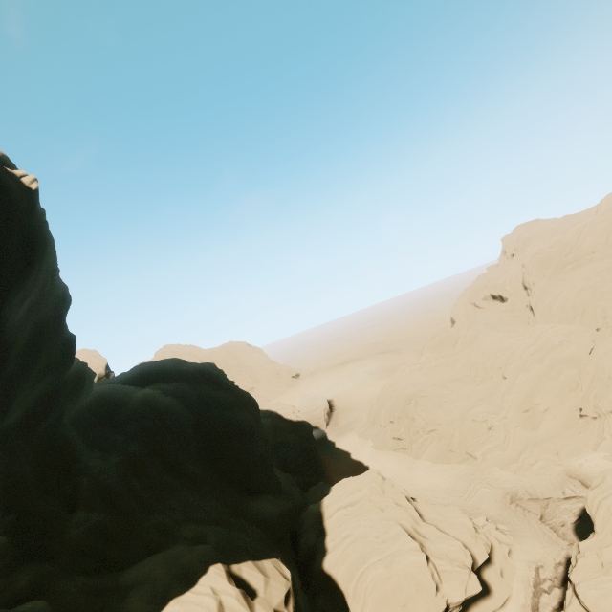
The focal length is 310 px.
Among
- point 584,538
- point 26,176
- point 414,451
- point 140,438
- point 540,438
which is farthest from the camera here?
point 414,451

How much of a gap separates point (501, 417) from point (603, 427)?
9937 mm

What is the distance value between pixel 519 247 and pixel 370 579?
6697cm

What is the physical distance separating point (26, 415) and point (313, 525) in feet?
75.9

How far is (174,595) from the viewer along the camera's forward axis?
1340cm

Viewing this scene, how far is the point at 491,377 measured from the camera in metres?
45.5

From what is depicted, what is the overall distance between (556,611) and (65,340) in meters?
40.5

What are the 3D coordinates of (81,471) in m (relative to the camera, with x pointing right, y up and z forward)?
(-14.39, -10.65, 19.64)

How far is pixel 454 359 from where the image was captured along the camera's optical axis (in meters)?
49.5

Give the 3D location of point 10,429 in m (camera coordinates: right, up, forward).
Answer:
(-16.76, -7.01, 17.33)

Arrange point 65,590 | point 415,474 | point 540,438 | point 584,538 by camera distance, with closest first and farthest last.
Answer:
point 65,590
point 584,538
point 540,438
point 415,474

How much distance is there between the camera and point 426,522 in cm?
2503

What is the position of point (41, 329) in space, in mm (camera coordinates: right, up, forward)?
(-15216, -1348, 17609)

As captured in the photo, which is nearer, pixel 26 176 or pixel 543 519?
pixel 26 176

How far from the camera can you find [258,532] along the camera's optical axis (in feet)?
75.3

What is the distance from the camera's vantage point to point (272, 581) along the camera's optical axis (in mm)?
16219

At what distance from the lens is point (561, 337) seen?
40.7 metres

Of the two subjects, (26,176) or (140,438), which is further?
(140,438)

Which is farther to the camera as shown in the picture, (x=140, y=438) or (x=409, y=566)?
(x=140, y=438)

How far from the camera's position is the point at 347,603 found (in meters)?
20.5

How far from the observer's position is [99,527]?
16.2 metres

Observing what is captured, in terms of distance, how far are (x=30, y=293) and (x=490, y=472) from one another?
162 ft

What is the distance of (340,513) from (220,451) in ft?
43.6
